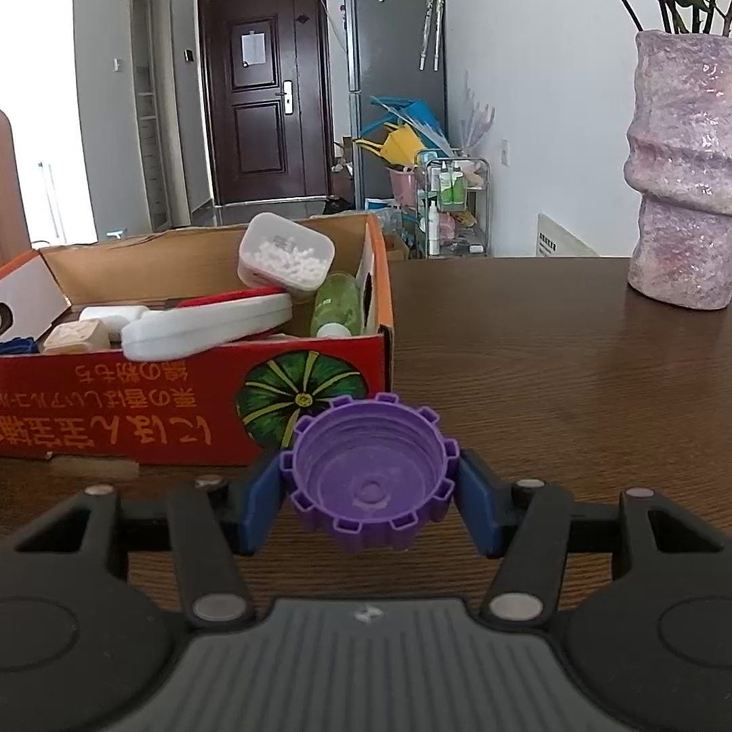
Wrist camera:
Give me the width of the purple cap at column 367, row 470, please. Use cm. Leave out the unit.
4.5
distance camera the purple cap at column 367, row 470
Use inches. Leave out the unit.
5.5
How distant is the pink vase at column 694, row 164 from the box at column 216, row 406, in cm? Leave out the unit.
38.5
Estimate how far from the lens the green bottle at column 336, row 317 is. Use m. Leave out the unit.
0.327
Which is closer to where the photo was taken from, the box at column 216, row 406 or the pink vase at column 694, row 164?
box
